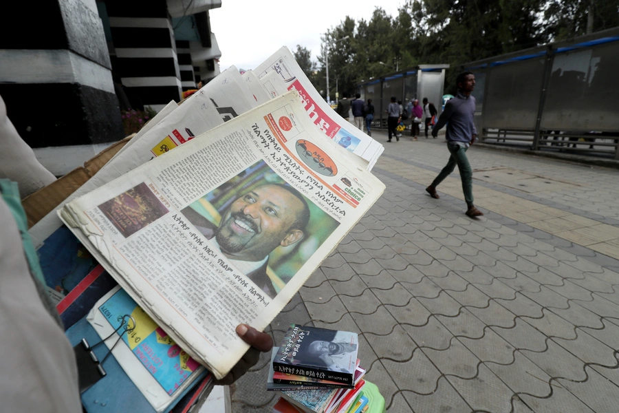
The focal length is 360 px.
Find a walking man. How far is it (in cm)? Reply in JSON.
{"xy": [459, 139], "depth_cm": 434.9}
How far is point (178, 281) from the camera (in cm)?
100.1
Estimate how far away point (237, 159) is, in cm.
124.3
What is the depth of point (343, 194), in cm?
130.4
